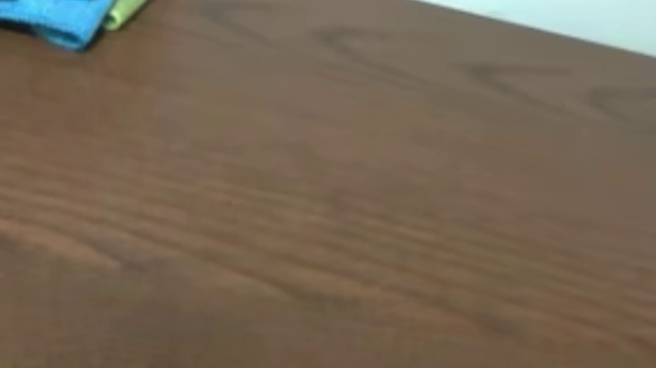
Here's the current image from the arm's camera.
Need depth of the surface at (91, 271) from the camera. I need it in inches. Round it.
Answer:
12 inches
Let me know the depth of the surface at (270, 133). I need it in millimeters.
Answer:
423 millimeters
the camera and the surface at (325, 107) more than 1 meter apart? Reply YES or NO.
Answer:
NO
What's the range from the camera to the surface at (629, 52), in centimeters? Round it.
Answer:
65 centimeters
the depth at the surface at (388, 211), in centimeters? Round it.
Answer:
39 centimeters
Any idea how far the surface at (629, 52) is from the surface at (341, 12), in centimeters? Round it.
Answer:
26 centimeters
